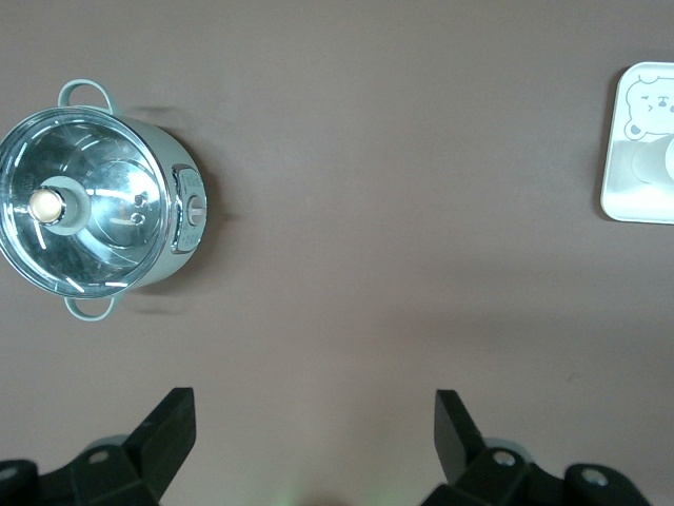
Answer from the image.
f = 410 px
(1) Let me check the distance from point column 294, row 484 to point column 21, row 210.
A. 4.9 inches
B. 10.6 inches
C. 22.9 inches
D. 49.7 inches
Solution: C
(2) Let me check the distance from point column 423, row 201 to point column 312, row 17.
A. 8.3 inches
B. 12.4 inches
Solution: B
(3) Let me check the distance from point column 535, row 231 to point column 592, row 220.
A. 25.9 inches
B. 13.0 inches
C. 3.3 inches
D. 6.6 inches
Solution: C
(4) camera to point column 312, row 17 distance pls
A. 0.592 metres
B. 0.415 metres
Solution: A
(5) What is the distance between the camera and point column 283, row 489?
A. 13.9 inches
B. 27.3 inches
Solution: B
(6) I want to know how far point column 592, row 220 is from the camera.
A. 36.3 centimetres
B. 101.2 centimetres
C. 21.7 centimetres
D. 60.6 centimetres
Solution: D
